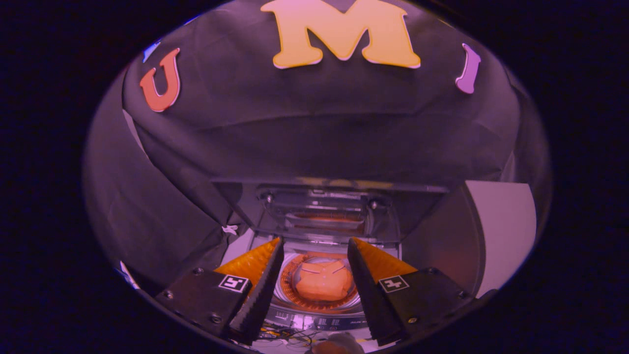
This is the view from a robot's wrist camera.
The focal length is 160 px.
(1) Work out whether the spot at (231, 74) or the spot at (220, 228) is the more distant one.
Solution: The spot at (220, 228) is further.
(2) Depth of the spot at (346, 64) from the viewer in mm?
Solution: I'd say 278 mm.
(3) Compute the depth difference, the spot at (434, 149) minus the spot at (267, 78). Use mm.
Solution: Close to 163 mm.
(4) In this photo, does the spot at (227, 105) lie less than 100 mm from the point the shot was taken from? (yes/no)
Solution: No
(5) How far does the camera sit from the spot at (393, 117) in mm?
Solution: The spot at (393, 117) sits about 397 mm away.
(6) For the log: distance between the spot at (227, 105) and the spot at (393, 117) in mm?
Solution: That's roughly 502 mm.
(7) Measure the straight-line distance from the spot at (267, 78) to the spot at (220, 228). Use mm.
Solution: 1205 mm or so.
